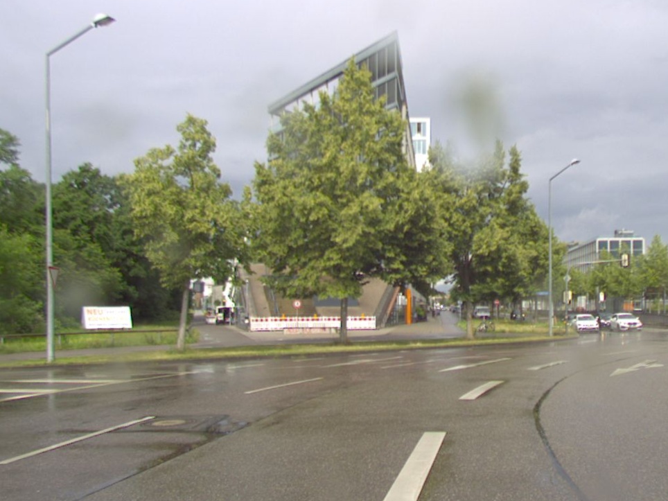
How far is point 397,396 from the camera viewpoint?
11.3m

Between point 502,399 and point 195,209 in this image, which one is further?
point 195,209

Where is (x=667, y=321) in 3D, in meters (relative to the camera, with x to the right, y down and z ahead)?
(29.73, 6.10, 58.49)

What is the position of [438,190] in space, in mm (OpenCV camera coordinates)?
(5676, -3141, 37247)

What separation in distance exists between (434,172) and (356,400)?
28962 millimetres

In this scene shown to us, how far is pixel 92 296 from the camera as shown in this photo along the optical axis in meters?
61.3

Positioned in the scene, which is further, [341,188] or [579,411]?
[341,188]

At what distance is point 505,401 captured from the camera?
33.4 ft

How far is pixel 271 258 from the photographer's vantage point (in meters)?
32.1

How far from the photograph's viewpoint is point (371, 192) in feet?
105

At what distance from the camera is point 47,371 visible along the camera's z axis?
70.6ft

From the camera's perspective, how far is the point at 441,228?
30.6 metres

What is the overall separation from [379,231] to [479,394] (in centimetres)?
1977

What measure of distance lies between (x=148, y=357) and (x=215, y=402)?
1687 cm

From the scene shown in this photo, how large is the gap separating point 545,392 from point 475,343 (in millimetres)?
23288

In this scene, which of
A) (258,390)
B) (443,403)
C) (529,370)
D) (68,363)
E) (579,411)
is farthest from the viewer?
(68,363)

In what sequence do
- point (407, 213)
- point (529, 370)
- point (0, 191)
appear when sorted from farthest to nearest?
point (0, 191), point (407, 213), point (529, 370)

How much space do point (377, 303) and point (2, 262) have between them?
33843mm

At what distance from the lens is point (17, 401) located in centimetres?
1337

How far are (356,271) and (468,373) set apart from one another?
17.9 meters

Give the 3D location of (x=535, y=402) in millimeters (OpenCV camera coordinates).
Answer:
(3051, 2225, 10068)

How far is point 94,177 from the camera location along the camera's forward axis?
8179cm
